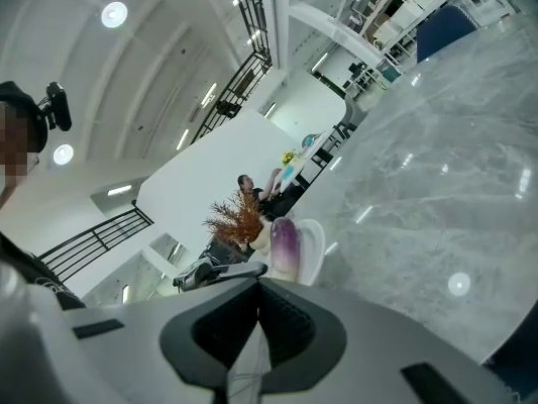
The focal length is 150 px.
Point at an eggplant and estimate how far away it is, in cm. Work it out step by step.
Location: (286, 242)
Endpoints: (270, 249), (298, 249)
Span in the image = 298 - 270 = 28 px
Physical span: about 4.1 cm
Distance = focal length * physical span / span in the image = 150 * 4.1 / 28 = 22.0 cm
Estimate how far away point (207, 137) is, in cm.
305.0
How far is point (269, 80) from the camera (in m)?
3.80
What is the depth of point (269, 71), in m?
4.05
